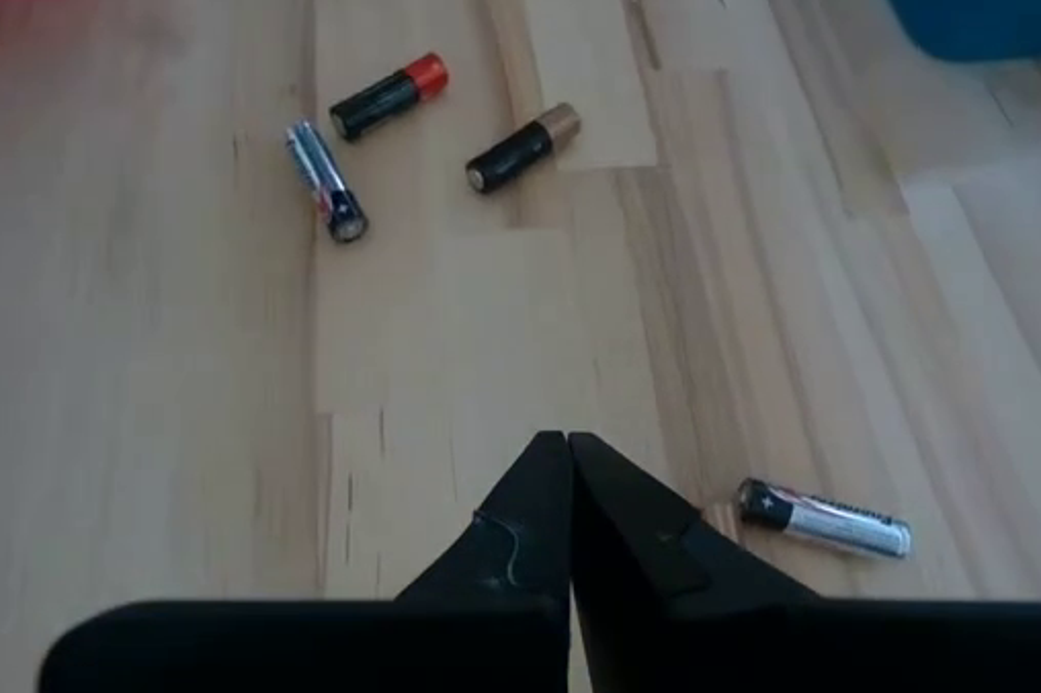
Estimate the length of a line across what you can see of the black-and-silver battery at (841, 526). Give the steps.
Real size ~ 5.2 cm
Edge pixels: (738, 498), (910, 545)
Size in the image = sqrt((910 - 738)**2 + (545 - 498)**2) = 178 px
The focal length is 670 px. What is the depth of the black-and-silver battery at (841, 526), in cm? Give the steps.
Distance = focal length * real size / size in the image = 670 * 5.2 / 178 = 19.6 cm
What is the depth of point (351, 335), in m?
0.225
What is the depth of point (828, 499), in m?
0.210
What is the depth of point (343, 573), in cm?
19.4
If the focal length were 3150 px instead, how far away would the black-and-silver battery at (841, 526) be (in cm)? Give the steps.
Distance = focal length * real size / size in the image = 3150 * 5.2 / 178 = 92.0 cm
